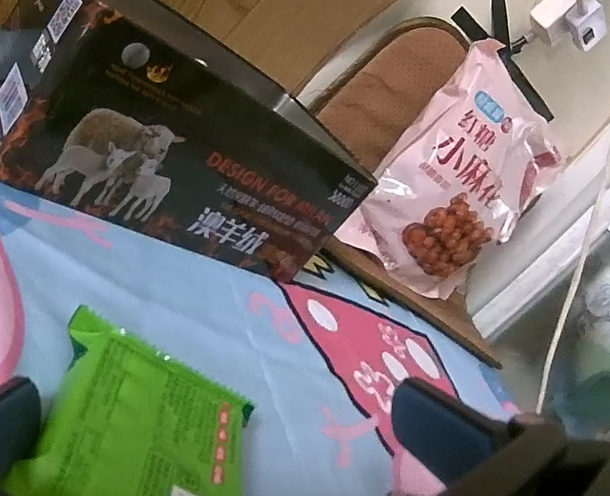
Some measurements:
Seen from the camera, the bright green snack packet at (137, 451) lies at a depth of 0.133 meters.
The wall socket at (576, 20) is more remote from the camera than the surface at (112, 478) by 0.351 meters.
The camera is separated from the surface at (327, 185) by 0.295 meters.
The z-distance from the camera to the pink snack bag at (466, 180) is 0.490 meters.
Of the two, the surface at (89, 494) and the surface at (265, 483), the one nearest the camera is the surface at (89, 494).
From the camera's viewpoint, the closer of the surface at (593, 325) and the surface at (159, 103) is the surface at (159, 103).
